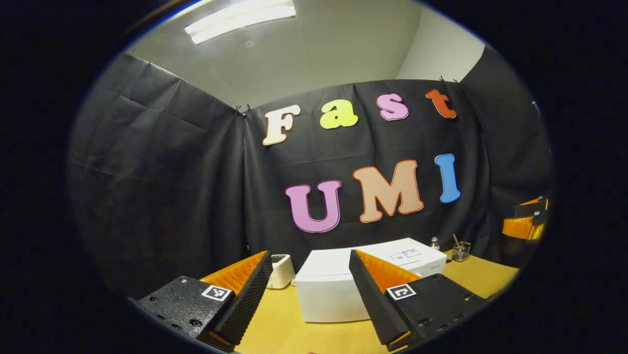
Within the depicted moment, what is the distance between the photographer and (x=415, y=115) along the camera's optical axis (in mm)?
777

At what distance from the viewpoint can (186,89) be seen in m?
0.595

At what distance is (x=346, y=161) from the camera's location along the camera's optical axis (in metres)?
0.813

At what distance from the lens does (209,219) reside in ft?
2.159

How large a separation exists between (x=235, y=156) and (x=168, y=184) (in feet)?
1.816

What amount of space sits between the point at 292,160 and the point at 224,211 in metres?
0.503

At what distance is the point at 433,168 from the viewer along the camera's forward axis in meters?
0.698

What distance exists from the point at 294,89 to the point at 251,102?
1.293 ft

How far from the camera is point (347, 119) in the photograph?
890mm

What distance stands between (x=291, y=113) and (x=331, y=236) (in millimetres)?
909

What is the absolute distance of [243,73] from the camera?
1141mm

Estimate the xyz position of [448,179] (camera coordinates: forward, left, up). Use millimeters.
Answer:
(659, -726, -11)

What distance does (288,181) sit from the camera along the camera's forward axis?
0.885 metres

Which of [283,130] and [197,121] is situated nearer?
[197,121]

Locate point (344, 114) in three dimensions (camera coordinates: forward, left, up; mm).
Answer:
(907, -188, 427)

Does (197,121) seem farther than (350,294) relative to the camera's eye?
Yes

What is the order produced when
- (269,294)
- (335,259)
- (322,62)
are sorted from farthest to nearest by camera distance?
(322,62) > (269,294) > (335,259)

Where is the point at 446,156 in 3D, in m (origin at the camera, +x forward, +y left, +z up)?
(0.680, -0.737, 0.129)

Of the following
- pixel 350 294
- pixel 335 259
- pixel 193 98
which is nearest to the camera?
pixel 350 294

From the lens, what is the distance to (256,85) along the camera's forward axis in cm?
121.2

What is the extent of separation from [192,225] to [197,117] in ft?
2.173

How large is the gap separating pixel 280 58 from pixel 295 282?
1656 millimetres

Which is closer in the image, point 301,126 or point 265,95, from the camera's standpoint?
point 301,126
